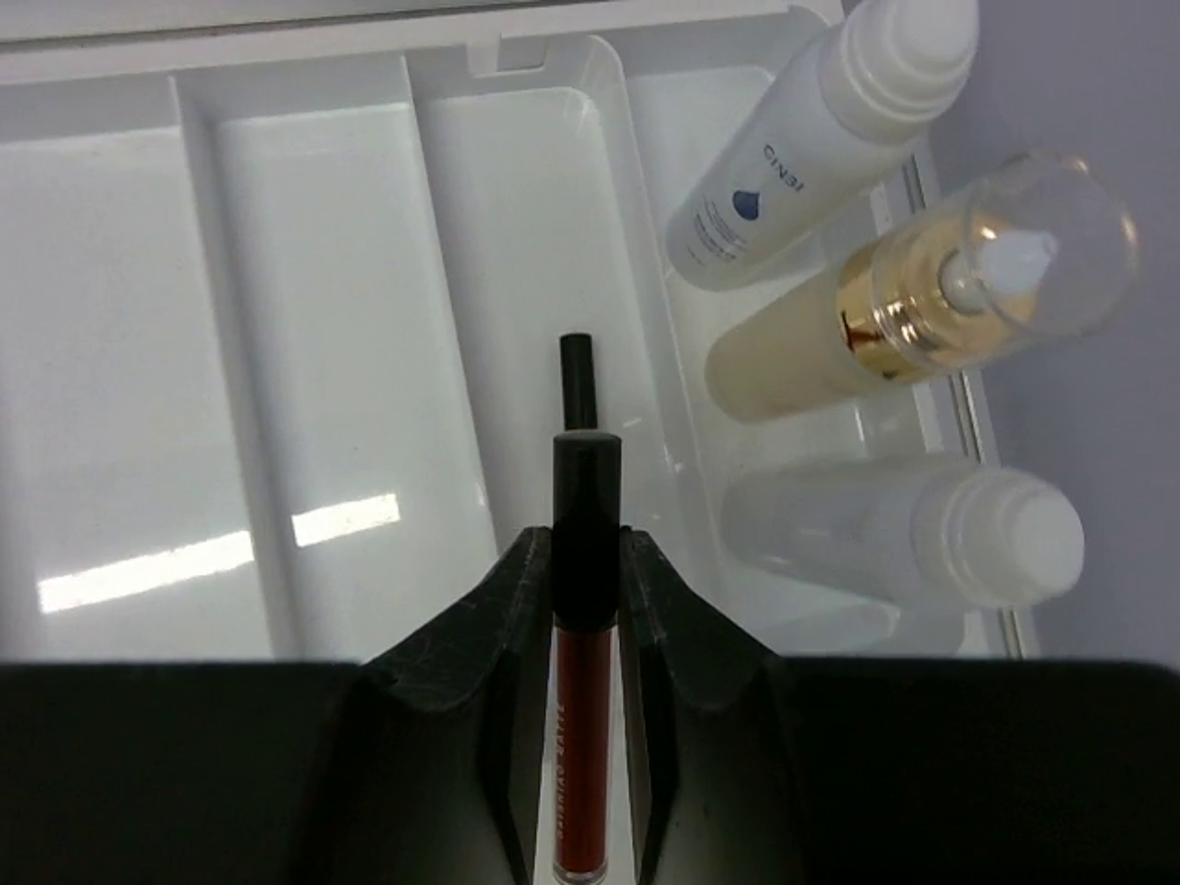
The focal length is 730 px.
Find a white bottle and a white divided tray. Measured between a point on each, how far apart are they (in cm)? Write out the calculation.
White bottle: pixel (841, 118), depth ~ 18.3 cm
White divided tray: pixel (301, 257), depth ~ 28.1 cm
Gap across the image ~ 17.6 cm
Depth gap = 28.1 - 18.3 = 9.8 cm
Distance = sqrt(gap across the image**2 + depth gap**2) = sqrt(17.6**2 + 9.8**2) = 20.1 cm
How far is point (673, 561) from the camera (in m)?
0.30
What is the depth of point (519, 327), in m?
0.29
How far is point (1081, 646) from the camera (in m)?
0.35
